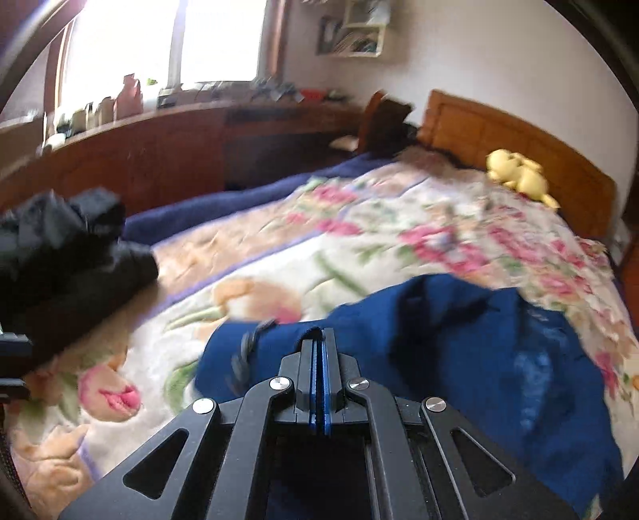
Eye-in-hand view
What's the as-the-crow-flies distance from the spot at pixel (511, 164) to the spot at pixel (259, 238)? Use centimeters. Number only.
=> 123.1
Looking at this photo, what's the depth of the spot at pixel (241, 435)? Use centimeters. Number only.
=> 5.2
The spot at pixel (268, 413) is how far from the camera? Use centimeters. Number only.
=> 6.2
